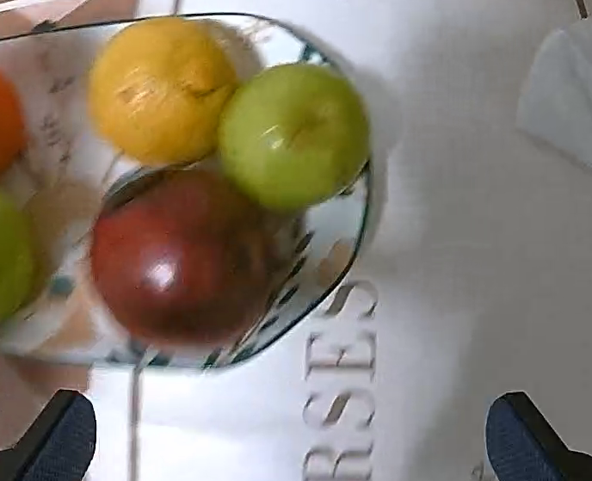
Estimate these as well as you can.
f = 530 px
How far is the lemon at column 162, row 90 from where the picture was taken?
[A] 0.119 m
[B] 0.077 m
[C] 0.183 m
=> C
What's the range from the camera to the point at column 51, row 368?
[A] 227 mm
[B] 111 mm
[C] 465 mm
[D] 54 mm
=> A
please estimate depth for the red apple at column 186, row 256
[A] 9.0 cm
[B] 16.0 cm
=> B
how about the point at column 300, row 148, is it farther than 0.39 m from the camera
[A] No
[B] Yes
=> A
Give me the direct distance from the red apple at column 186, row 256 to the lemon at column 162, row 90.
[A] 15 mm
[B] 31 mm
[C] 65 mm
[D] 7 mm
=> C
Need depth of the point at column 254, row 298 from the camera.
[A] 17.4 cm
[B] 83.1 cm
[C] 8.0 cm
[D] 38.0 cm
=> A
